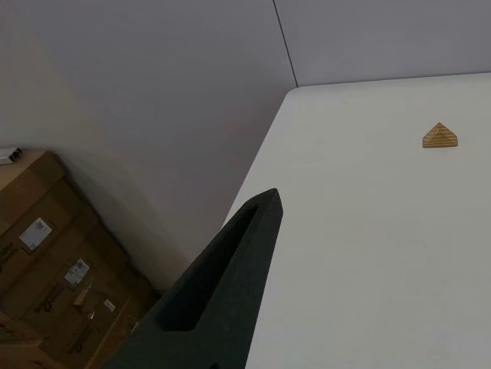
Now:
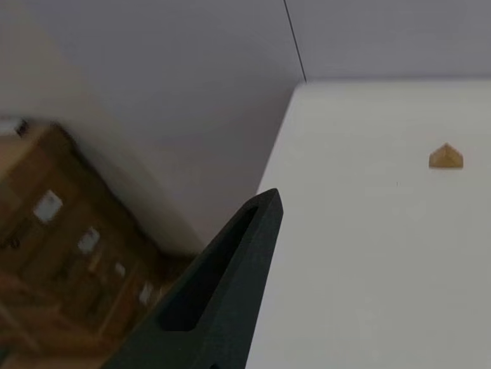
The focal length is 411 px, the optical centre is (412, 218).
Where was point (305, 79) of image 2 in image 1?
[297, 84]
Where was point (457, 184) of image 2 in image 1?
[452, 159]
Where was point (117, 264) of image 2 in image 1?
[107, 301]
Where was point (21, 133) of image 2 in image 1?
[14, 159]
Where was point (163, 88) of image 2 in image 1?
[156, 102]
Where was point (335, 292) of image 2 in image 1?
[325, 263]
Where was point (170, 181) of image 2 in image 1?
[163, 204]
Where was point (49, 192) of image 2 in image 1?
[38, 219]
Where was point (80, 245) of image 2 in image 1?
[68, 277]
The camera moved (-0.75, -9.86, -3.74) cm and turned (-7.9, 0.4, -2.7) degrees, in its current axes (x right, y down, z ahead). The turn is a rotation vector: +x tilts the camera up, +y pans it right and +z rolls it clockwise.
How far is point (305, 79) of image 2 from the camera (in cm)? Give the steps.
In image 1: (297, 84)
Lens distortion: small
Without the rotation = (297, 84) rotated by (7.9, -0.4, 2.7) degrees = (295, 12)
Parallax in y = 12 − 79 = -67 px
Pixels from centre = 12 − 218 = -206 px
Depth = (focal length × move down − pixels from centre × move ahead) ÷ parallax = (411 × (-9.86) − (-206) × (-3.74)) ÷ (-67) = (-4052.46 − 770.44) ÷ (-67) = -4822.9 ÷ (-67) = 72.0 cm
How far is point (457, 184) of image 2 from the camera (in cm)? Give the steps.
In image 1: (452, 159)
Lens distortion: small
Without the rotation = (452, 159) rotated by (7.9, -0.4, 2.7) degrees = (454, 102)
Parallax in y = 102 − 184 = -82 px
Pixels from centre = 102 − 218 = -116 px
Depth = (focal length × move down − pixels from centre × move ahead) ÷ parallax = (411 × (-9.86) − (-116) × (-3.74)) ÷ (-82) = (-4052.46 − 433.84) ÷ (-82) = -4486.3 ÷ (-82) = 54.7 cm
